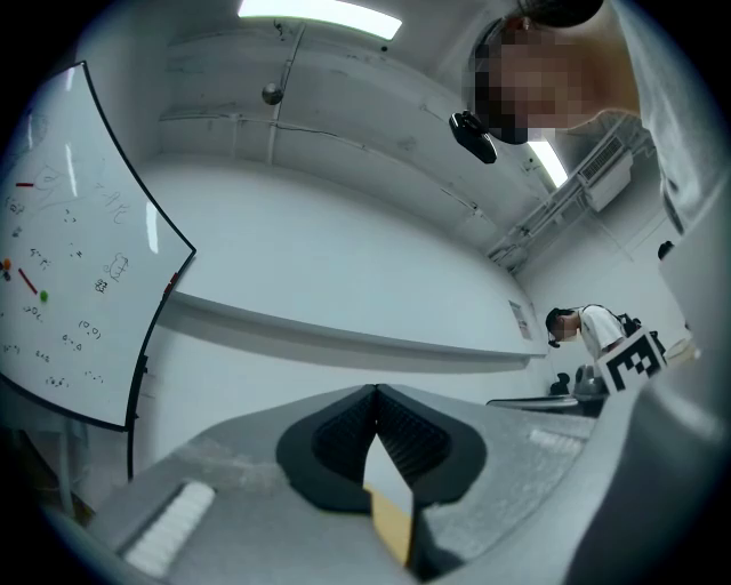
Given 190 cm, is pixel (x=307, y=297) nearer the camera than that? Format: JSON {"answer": true}
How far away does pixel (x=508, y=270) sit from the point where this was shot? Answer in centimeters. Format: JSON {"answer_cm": 258.5}
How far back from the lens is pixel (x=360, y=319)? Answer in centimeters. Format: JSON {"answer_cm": 88.2}
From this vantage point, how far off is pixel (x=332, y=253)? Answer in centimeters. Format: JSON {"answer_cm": 105.4}
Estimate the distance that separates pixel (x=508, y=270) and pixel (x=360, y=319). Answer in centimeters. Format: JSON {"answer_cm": 313.2}
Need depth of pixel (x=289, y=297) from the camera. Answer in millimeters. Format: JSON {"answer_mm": 786}
